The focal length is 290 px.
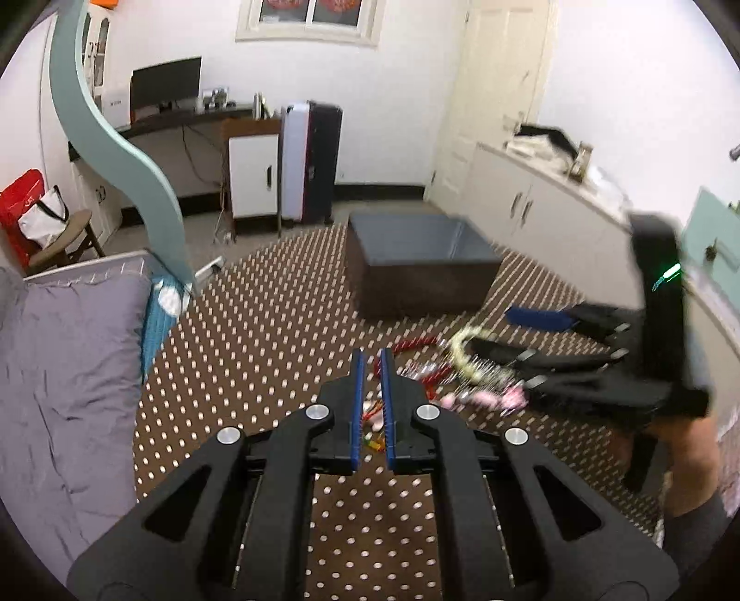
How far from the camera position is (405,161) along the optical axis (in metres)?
2.297

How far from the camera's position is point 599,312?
6.95 inches

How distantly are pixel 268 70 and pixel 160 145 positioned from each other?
0.913 m

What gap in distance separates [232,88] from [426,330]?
2030mm

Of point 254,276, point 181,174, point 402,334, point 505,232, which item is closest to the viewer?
point 402,334

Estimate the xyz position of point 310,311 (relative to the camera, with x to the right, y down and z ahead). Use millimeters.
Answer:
(-58, 24, 265)

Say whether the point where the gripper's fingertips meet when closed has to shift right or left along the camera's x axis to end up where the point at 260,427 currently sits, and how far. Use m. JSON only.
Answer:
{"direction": "left", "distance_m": 0.077}

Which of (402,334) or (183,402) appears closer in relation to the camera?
(183,402)

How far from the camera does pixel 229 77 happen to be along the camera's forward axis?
1347 millimetres

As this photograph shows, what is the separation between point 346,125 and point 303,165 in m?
0.707

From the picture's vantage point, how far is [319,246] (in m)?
0.356

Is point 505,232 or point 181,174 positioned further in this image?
point 181,174

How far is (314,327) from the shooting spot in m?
0.250

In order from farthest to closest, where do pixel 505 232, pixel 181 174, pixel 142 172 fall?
pixel 181 174
pixel 505 232
pixel 142 172

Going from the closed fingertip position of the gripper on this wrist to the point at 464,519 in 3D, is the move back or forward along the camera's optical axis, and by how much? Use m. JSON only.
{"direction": "back", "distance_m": 0.095}

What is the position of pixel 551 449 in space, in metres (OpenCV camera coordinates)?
(0.148, 0.135, 0.173)

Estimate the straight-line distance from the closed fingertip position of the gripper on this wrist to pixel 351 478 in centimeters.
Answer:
9.1

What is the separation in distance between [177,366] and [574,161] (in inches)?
58.08

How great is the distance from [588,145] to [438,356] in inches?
50.99

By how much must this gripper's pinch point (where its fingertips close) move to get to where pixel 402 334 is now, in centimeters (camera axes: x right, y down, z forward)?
(2.8, 1.0, 12.9)

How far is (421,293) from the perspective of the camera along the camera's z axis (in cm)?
25.9

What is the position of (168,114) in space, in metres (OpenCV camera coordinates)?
(-1.211, -1.019, 1.152)

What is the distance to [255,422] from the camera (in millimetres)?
173

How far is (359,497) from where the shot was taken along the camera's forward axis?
0.468 ft

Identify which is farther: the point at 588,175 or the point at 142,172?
the point at 588,175

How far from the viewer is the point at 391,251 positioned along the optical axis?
33.3 centimetres

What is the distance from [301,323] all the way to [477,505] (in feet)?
0.753
